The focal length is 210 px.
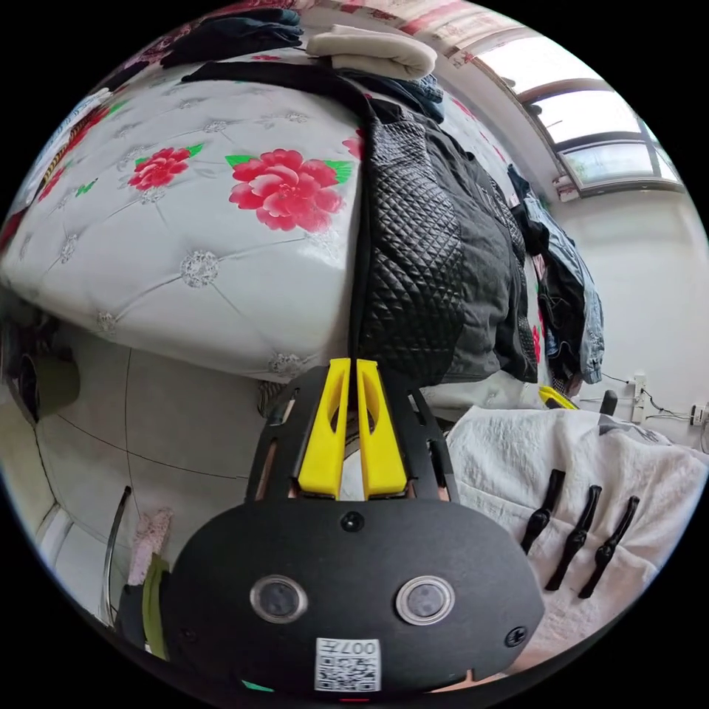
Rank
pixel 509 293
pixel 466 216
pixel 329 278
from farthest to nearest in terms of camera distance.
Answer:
pixel 509 293
pixel 466 216
pixel 329 278

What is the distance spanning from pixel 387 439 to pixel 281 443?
0.040 metres

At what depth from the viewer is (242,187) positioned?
0.483 feet

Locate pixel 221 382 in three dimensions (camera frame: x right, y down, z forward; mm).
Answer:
(-595, 95, 798)

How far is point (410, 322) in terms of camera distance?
0.203 metres

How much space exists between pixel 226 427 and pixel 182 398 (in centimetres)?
24.2

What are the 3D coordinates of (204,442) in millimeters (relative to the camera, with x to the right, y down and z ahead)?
(-695, 375, 752)

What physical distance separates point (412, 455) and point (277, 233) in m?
0.205

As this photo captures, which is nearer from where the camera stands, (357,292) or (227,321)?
(227,321)

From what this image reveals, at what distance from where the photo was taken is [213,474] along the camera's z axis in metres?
0.758

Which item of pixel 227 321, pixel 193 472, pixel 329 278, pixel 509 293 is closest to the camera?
pixel 227 321

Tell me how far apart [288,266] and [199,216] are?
10.5cm

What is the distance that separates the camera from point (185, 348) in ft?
0.483

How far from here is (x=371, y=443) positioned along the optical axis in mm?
74

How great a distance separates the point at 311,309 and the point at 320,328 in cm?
2.0

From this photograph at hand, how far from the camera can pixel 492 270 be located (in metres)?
0.287

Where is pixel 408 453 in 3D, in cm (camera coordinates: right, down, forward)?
(1.9, 3.4, 7.0)

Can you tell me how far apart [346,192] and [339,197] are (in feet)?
0.051

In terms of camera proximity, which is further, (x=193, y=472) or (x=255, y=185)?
(x=193, y=472)

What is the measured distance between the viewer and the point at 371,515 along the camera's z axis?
0.155 ft

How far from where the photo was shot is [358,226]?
0.687 ft

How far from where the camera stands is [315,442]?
0.241ft

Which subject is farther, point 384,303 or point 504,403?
point 504,403
